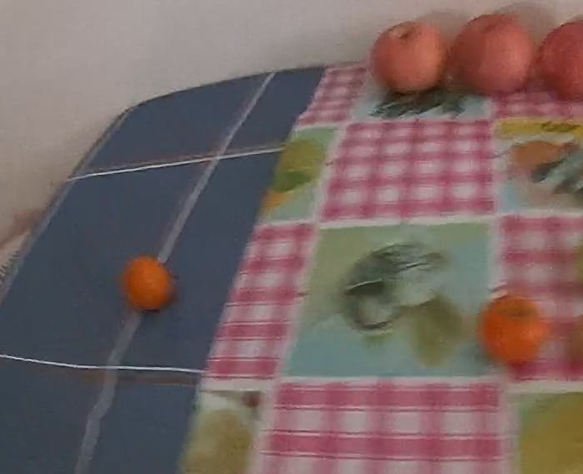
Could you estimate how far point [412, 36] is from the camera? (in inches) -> approximately 17 inches
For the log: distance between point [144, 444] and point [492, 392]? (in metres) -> approximately 0.20 metres
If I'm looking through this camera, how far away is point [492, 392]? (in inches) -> approximately 9 inches
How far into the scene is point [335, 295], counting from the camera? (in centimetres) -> approximately 31 centimetres
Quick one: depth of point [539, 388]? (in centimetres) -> approximately 23 centimetres
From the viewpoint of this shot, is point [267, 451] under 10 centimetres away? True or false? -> false
